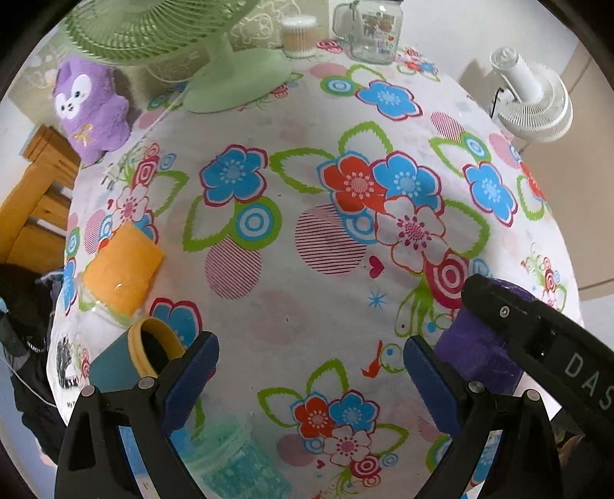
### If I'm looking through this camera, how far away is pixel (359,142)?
8.7 inches

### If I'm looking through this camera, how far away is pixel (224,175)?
8.7 inches

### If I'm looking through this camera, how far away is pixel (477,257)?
7.3 inches

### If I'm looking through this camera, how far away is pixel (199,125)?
9.7 inches

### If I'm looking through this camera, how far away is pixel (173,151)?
9.4 inches

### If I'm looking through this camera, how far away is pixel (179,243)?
8.1 inches

